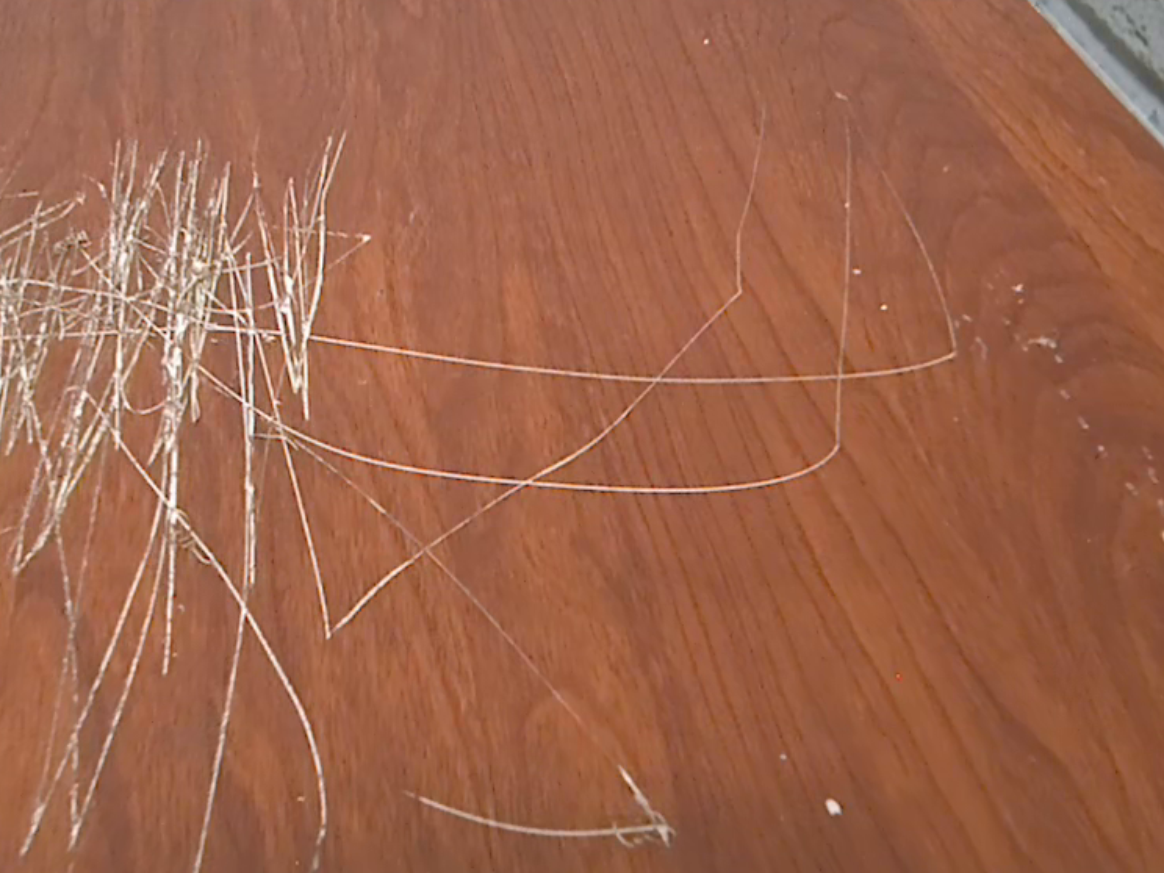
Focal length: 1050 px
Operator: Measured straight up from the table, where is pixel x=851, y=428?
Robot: approx. 0.0cm
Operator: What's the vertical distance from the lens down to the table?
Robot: approx. 17.1cm
